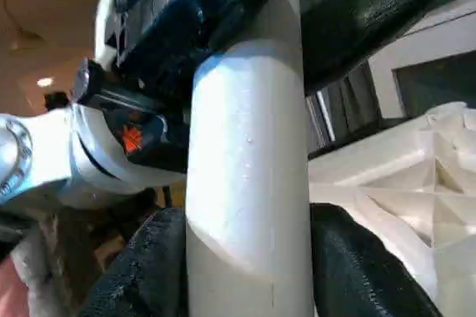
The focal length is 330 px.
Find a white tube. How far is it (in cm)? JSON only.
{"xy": [249, 249], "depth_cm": 9.1}
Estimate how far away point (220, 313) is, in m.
0.088
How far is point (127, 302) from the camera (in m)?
0.069
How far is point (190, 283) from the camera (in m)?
0.094
